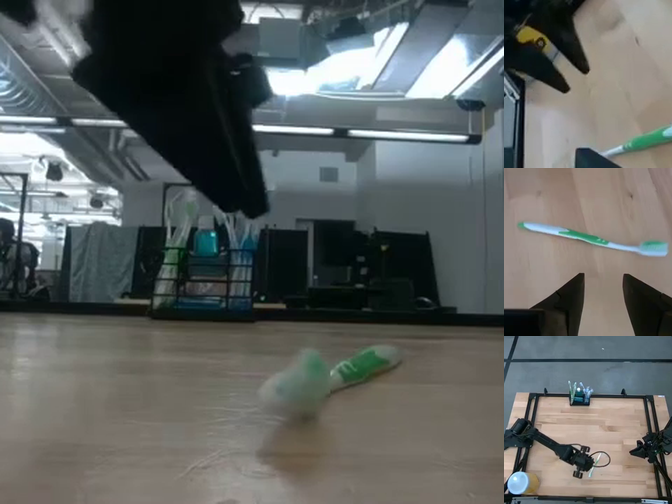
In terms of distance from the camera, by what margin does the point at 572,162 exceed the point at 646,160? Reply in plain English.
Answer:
Depth difference is 3.6 inches.
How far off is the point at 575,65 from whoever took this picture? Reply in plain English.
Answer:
It's 14.0 inches away.
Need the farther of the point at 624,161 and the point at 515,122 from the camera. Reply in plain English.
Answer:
The point at 515,122, it's more distant.
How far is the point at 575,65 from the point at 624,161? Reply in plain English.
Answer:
Estimated: 4.1 inches.
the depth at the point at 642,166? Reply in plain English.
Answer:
13.5 inches from the camera.
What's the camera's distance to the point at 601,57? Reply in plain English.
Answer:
About 21.5 inches.
